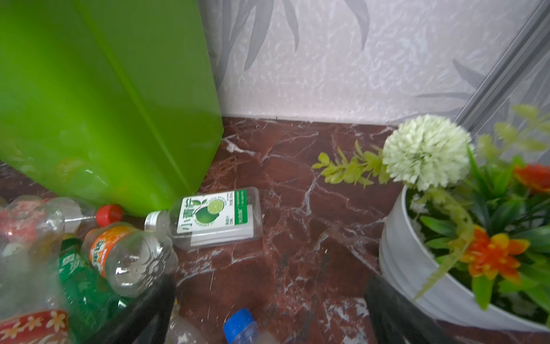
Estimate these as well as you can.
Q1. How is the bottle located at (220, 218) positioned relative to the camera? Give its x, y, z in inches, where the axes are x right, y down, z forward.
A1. (-2.5, 2.2, 10.2)

